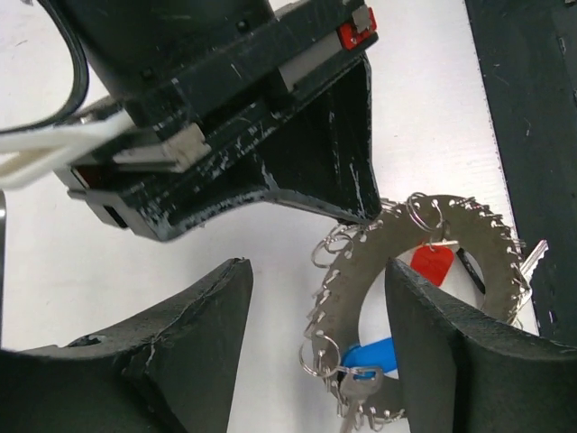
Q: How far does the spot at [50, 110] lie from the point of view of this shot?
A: About 14.7 in.
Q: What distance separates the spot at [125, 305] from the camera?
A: 12.6 in from the camera.
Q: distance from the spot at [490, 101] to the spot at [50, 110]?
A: roughly 15.0 in
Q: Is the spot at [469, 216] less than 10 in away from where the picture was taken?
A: Yep.
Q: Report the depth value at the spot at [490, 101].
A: The camera is 11.3 in from the spot at [490, 101].
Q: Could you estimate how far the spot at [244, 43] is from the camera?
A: About 3.9 in.
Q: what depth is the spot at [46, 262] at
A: It's roughly 13.5 in from the lens.
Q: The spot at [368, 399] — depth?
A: 8.1 in.
